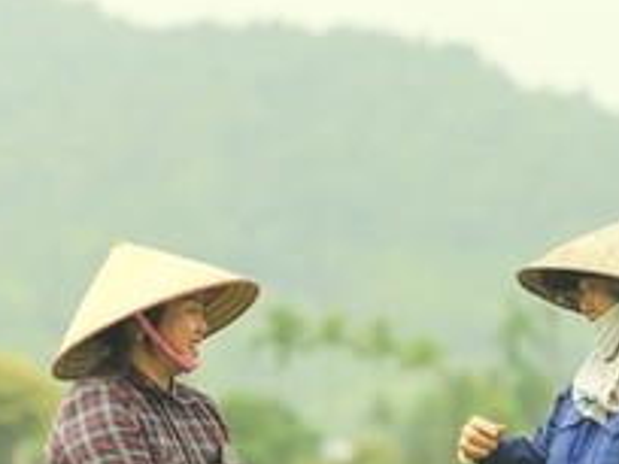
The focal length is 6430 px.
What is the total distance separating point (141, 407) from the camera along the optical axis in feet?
48.6

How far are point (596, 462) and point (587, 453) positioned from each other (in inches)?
4.2

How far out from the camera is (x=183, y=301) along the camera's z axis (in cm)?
1488

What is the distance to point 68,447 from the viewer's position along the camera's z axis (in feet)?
47.9

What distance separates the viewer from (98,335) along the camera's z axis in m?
14.9

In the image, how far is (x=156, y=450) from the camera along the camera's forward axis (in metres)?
14.8

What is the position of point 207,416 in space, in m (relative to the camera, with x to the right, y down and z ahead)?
(-0.24, 0.44, 15.29)

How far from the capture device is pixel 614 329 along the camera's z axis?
1580cm

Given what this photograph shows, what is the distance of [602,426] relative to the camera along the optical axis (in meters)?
15.7

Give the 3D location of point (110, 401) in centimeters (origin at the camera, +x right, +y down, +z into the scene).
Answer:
(-45, 39, 1466)

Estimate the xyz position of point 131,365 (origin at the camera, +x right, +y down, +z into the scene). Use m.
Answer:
(-0.41, 0.31, 14.96)

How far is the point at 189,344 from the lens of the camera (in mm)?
14909

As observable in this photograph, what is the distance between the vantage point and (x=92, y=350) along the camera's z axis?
1498cm
